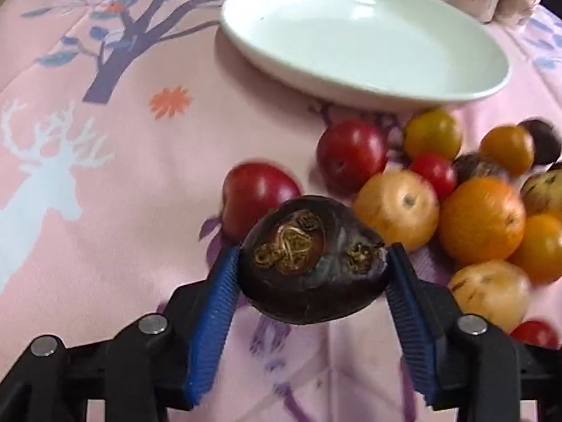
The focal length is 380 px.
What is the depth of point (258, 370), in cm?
14.0
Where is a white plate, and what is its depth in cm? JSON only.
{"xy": [359, 42], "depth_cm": 34.5}
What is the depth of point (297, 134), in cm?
24.6
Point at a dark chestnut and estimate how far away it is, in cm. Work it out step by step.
Position in the image: (311, 264)
Endpoints: (239, 260), (385, 260)
Apparent size = 385 − 239 = 146 px
Real size ≈ 4.5 cm
Depth = focal length × real size ÷ apparent size = 380 × 4.5 ÷ 146 = 11.7 cm
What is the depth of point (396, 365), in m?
0.148
